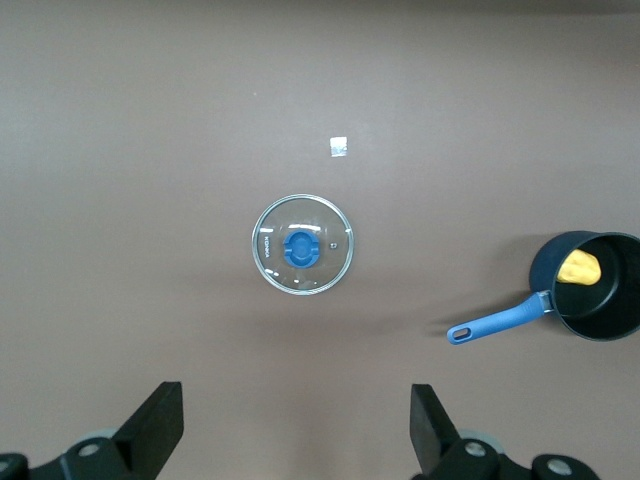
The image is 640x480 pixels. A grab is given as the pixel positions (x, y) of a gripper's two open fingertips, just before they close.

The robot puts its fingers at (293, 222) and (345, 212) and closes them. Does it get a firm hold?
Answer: No

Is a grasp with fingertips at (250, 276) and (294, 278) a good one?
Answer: No

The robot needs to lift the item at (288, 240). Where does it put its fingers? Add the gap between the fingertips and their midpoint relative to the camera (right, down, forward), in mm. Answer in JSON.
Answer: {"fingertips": [[280, 237], [323, 255]], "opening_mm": 79, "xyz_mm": [-35, 4, 652]}

